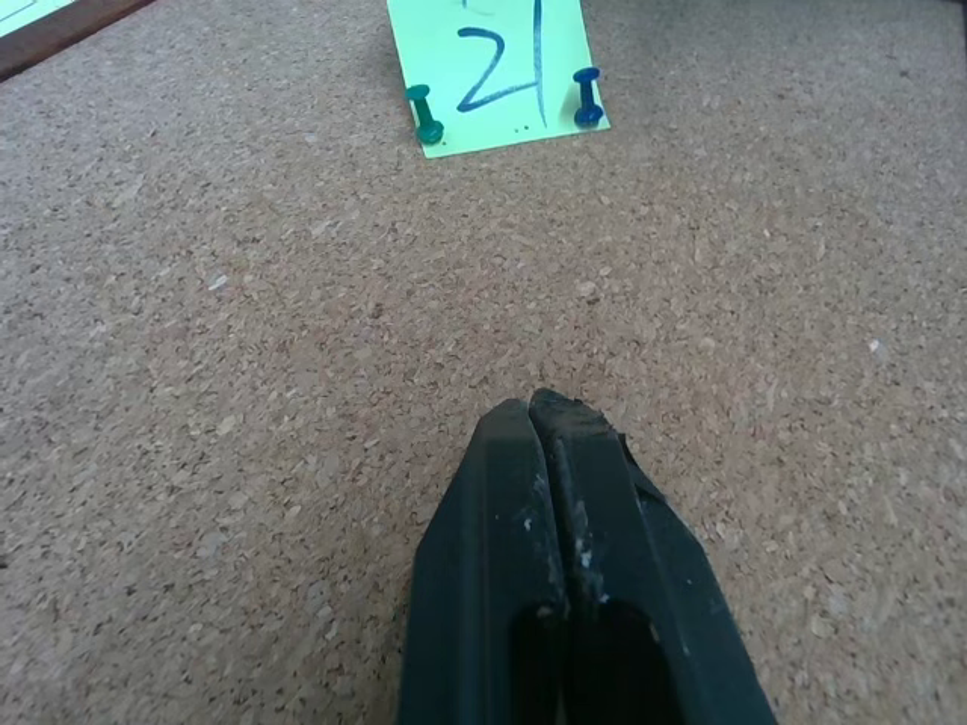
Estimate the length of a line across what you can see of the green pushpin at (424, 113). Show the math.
Actual span ≈ 1.5 cm
Endpoints: (417, 84), (433, 144)
Apparent span = √((433 − 417)² + (144 − 84)²) = 62 px
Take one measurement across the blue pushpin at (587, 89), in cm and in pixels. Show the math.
Actual span ≈ 1.5 cm
Endpoints: (587, 68), (589, 127)
Apparent span = √((589 − 587)² + (127 − 68)²) = 59 px
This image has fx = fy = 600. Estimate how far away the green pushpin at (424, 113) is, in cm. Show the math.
Distance = focal length × actual span ÷ apparent span = 600 × 1.5 ÷ 62 = 14.5 cm
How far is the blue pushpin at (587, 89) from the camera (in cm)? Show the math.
Distance = focal length × actual span ÷ apparent span = 600 × 1.5 ÷ 59 = 15.3 cm
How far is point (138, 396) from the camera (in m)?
0.110
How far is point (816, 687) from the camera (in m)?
0.083
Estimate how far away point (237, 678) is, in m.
0.083
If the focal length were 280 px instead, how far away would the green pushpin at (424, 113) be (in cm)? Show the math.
Distance = focal length × actual span ÷ apparent span = 280 × 1.5 ÷ 62 = 6.8 cm
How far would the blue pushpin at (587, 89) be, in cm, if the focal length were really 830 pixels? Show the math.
Distance = focal length × actual span ÷ apparent span = 830 × 1.5 ÷ 59 = 21.1 cm
